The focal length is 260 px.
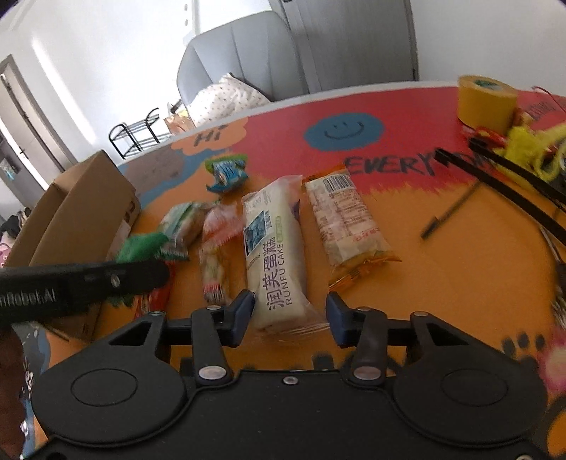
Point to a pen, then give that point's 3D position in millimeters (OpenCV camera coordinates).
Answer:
[449,212], at (125, -16, 180)

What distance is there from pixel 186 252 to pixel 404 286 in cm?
17.4

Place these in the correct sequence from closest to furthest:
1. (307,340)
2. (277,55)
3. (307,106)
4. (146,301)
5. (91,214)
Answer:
(307,340), (146,301), (91,214), (307,106), (277,55)

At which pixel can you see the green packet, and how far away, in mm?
(142, 248), 139 mm

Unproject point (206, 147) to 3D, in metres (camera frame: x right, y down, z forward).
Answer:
(-0.126, -0.129, 0.369)

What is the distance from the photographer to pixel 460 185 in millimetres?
196

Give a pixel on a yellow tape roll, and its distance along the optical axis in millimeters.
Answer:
[485,103], 202 millimeters

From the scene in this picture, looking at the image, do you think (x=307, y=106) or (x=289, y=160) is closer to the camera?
(x=289, y=160)

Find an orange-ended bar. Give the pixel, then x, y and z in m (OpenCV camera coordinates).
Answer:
(348, 223), at (0.040, -0.007, 0.177)

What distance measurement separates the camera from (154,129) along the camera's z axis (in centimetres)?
173.3

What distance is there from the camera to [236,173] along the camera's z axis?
25.8 cm

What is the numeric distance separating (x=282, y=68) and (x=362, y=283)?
32.50 inches

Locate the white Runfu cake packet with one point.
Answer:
(274,248)

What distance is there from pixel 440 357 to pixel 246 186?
0.816 ft

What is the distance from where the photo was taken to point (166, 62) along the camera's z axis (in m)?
1.50

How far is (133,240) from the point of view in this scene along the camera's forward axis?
5.49 inches

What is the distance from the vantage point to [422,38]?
1.12m

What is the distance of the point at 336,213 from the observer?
18.6 centimetres

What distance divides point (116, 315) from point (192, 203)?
14.0cm

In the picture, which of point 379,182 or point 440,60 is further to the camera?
point 440,60

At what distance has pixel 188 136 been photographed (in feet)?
1.39

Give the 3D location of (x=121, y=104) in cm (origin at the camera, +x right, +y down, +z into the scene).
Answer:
(-148.3, -113.9, 176.6)

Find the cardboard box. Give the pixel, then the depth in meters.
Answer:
[81, 212], 0.210 meters
